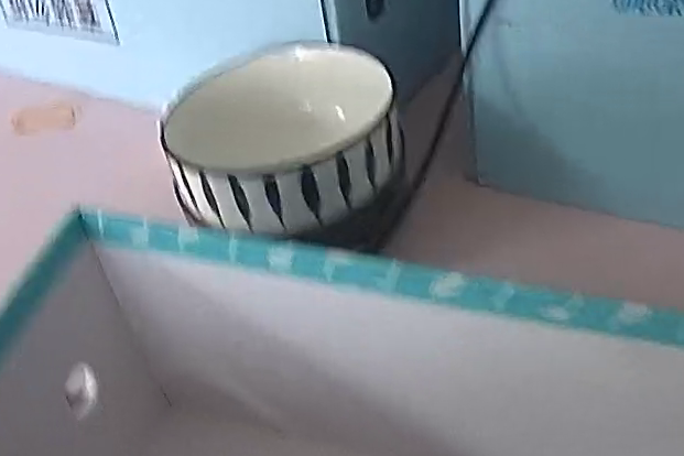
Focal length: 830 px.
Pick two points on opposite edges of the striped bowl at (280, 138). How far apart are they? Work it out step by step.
Real size ≈ 9.9 cm
Opposite edges: (171, 165), (399, 126)
Size in the image = √((399 - 171)² + (165 - 126)²) = 231 px
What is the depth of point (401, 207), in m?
0.388
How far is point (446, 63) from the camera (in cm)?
50.4
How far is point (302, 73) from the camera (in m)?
0.396
